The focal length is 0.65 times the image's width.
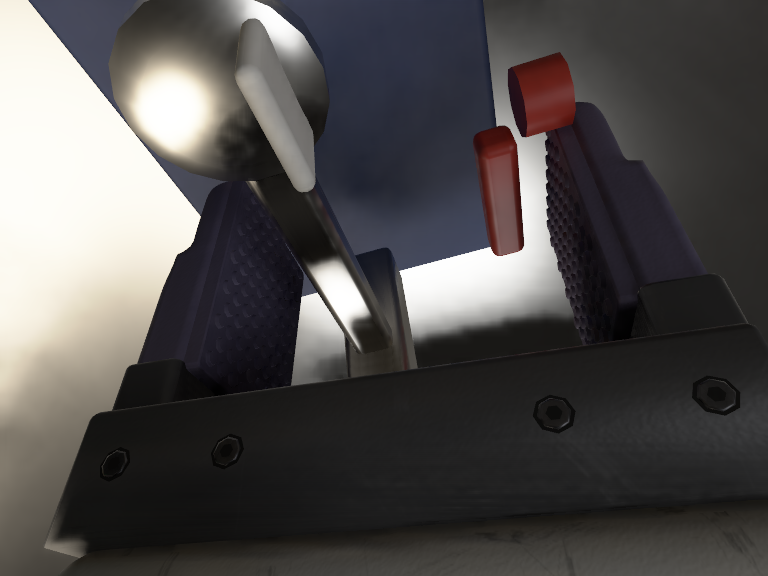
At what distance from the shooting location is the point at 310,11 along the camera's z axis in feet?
0.357

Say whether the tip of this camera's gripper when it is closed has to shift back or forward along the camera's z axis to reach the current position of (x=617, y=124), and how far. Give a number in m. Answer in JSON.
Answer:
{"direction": "forward", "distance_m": 0.024}

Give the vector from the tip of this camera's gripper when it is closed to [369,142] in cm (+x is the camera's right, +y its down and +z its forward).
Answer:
(-0.9, -1.8, 0.7)

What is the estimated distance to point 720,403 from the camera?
0.185 ft

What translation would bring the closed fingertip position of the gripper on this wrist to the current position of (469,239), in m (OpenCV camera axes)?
(0.023, 0.005, 0.042)

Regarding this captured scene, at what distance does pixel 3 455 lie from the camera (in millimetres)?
284

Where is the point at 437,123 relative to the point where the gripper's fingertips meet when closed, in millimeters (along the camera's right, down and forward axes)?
(9, -22, 5)

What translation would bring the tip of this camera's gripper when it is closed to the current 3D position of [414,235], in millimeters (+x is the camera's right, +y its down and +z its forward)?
(4, 4, 38)

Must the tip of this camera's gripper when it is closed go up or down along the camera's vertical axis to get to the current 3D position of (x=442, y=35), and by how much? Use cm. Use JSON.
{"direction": "up", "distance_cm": 3.7}

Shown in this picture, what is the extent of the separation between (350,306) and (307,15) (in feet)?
0.208

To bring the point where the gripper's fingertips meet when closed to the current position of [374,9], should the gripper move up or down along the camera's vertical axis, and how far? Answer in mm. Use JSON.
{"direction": "up", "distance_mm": 39}

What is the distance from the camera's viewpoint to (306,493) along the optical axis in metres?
0.063

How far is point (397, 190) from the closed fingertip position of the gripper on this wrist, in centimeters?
2.3

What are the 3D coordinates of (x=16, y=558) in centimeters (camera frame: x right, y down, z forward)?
(-32.6, 24.0, 45.0)

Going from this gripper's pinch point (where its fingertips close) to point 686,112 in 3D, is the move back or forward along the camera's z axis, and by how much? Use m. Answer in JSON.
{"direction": "forward", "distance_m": 0.024}

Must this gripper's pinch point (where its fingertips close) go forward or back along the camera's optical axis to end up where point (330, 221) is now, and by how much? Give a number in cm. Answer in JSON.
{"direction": "back", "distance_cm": 3.9}

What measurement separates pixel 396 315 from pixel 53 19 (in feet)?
0.322

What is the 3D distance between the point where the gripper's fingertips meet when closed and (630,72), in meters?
0.074

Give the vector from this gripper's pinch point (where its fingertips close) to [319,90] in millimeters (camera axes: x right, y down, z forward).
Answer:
(-14, -5, -62)

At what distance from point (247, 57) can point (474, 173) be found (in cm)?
10.5
